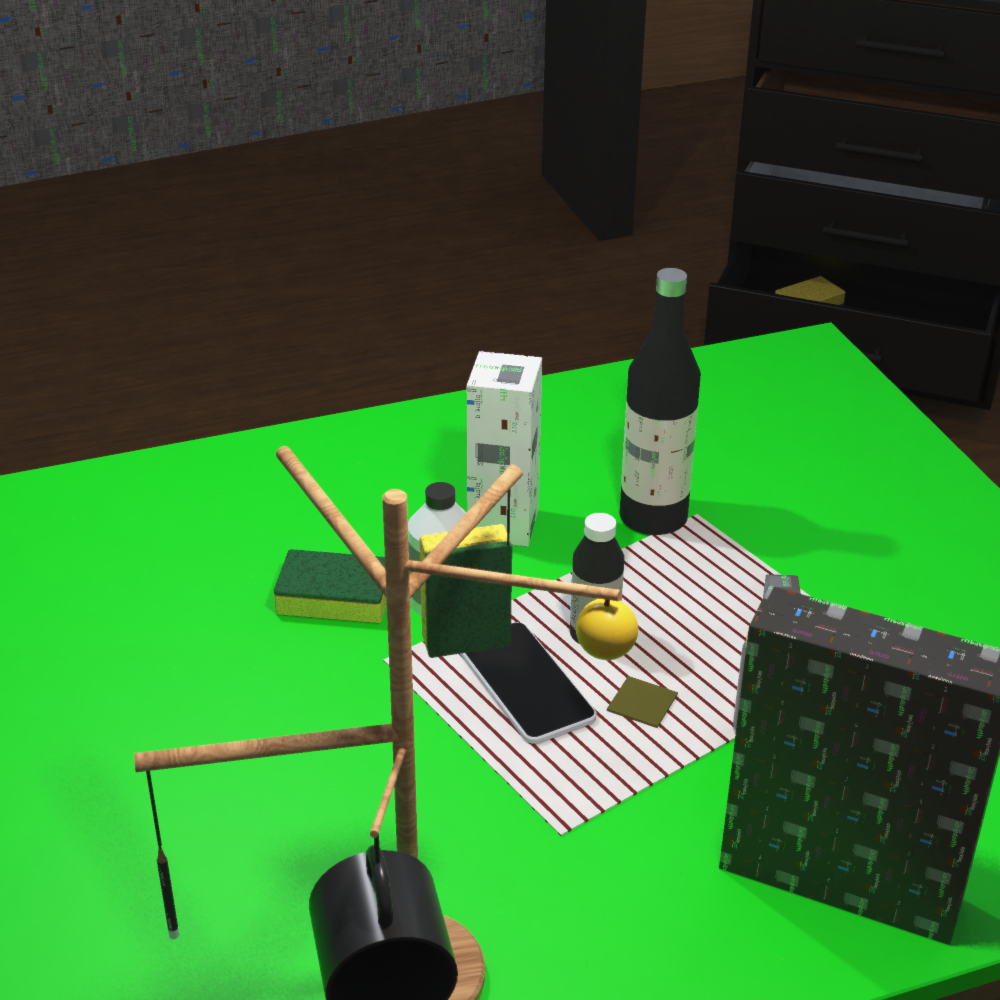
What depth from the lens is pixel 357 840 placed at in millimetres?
1493

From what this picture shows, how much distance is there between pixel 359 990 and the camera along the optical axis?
1173 millimetres

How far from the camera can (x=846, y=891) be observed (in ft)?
4.656

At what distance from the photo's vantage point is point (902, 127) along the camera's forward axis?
2.884 meters

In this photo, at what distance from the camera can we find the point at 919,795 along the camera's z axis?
1.328 meters

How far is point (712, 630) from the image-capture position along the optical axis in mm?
1722

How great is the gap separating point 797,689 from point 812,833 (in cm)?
15.2

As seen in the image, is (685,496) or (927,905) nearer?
(927,905)

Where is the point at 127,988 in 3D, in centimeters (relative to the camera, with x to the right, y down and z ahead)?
(-30.1, 39.4, 136.3)

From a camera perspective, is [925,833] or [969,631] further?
[969,631]

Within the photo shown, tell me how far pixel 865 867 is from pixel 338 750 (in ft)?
1.625

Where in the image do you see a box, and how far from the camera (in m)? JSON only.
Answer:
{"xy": [862, 761], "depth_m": 1.333}

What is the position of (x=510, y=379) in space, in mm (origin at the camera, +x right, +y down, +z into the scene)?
(11, -124, 1736)

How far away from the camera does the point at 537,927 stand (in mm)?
1416

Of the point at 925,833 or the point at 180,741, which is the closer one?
the point at 925,833

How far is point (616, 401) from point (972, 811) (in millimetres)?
871

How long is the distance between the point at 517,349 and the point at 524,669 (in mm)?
1805

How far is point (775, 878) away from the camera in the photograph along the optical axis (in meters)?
1.446

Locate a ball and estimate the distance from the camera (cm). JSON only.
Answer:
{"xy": [607, 629], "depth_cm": 106.0}
